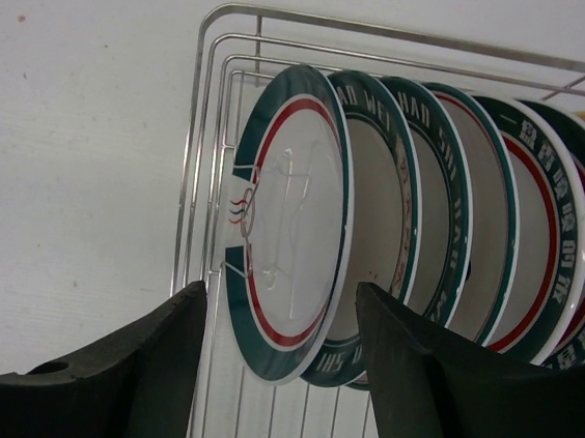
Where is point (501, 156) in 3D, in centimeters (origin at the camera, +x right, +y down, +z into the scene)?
(10.1, -3.0, 19.8)

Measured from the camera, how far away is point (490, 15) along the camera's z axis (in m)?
0.388

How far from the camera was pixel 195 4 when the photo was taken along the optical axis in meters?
0.356

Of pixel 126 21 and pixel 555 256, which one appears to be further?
pixel 126 21

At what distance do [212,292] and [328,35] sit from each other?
25.7 centimetres

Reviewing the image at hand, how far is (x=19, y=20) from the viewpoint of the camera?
340mm

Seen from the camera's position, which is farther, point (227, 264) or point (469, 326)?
point (227, 264)

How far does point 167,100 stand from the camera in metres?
0.359

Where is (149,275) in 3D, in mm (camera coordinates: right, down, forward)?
(-130, 52, 367)

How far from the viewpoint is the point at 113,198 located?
14.13 inches

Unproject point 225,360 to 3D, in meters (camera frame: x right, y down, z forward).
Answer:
(-0.063, 0.134, 0.379)

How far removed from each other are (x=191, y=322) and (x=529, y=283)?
0.189m

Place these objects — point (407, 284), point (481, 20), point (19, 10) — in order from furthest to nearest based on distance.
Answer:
1. point (481, 20)
2. point (19, 10)
3. point (407, 284)

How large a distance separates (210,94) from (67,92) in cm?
12.2

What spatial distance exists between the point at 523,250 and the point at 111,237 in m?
0.320

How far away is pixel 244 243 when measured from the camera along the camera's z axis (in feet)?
1.069

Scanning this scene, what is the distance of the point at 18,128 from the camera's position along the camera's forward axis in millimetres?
346

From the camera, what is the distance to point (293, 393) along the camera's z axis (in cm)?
38.8

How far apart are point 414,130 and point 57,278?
12.73 inches

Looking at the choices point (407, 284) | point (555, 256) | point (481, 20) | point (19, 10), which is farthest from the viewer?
point (481, 20)

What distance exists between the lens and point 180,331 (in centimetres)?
11.1

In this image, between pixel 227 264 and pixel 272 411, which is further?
pixel 272 411

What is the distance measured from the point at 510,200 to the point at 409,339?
131 millimetres
